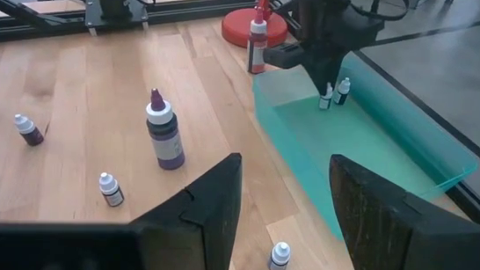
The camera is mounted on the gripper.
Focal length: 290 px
Q1. To reach the small whitish bottle at (112, 191) in this image, which way should the translucent teal tray at (375, 129) go vertically?
A1. down

Q2. Quick check: is the purple bottle at (162, 118) too wide for fingers that open to 0.53 inches?
A2. yes

Q3. Toward which side of the frame must the translucent teal tray at (375, 129) be moved to get to the purple bottle at (162, 118)? Say left or right.
A3. left

Q4. in the photo, does the small whitish bottle at (112, 191) have to go down or up to get to the purple bottle at (162, 118)?
A4. up

